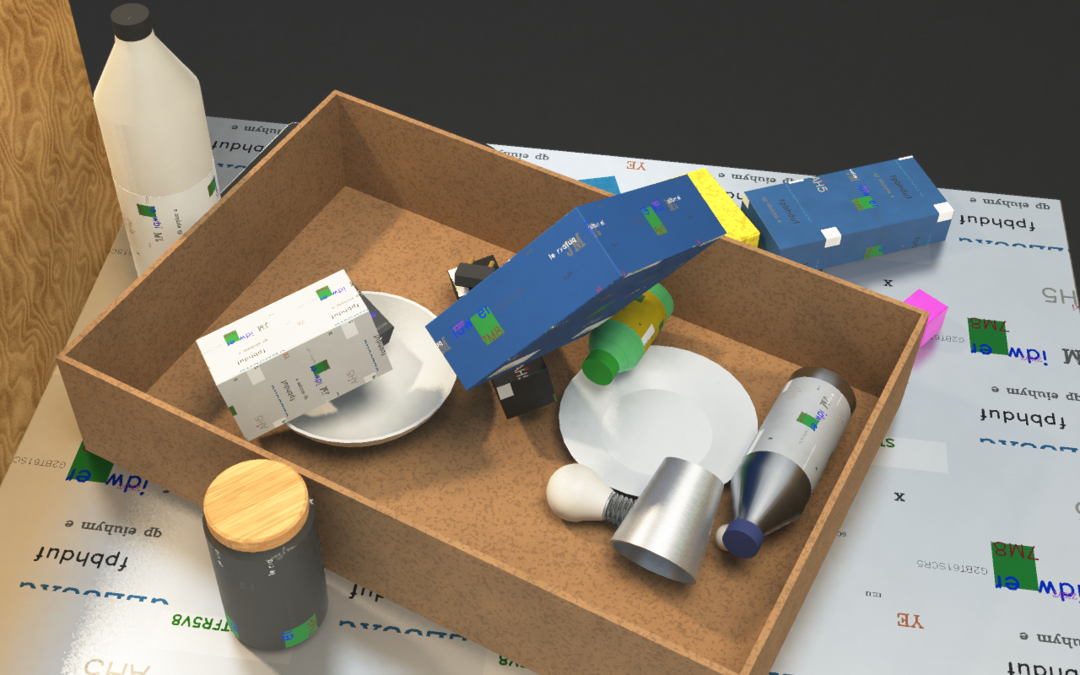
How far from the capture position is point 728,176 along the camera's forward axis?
1.52 meters

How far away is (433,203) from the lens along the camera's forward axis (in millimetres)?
1443

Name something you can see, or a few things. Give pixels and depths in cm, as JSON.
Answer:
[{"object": "jar", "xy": [266, 553], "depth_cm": 103.6}]

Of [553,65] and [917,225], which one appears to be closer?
[917,225]

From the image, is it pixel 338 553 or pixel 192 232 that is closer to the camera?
pixel 338 553

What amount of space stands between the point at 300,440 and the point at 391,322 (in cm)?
14.1

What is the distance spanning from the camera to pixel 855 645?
1.15m

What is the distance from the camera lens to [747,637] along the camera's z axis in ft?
3.75

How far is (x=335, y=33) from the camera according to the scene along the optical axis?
305.5cm

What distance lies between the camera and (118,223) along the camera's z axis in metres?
1.70

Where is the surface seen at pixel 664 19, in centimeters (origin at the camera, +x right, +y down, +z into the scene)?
(26.6, -67.9, 311.5)

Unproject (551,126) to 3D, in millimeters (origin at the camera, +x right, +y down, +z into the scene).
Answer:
(22, -416, 2865)

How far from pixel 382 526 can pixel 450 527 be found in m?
0.13

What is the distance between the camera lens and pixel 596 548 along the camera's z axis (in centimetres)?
119.8

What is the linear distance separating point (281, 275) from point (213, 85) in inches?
64.53

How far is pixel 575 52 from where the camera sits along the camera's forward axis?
3.03 m

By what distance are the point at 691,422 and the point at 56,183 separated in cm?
71.3

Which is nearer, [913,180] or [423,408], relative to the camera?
[423,408]
